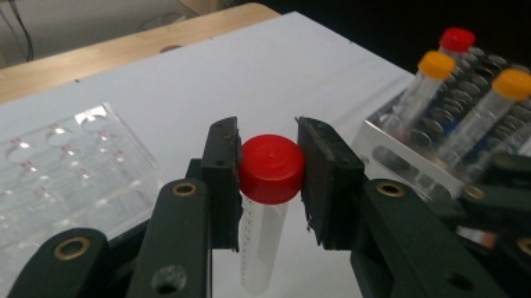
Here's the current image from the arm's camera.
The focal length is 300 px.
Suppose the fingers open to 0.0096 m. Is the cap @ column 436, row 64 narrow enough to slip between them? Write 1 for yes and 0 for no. 0
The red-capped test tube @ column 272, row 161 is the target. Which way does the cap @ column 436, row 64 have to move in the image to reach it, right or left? left
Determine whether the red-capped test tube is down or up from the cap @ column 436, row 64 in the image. down
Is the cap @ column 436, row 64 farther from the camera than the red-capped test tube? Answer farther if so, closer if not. farther
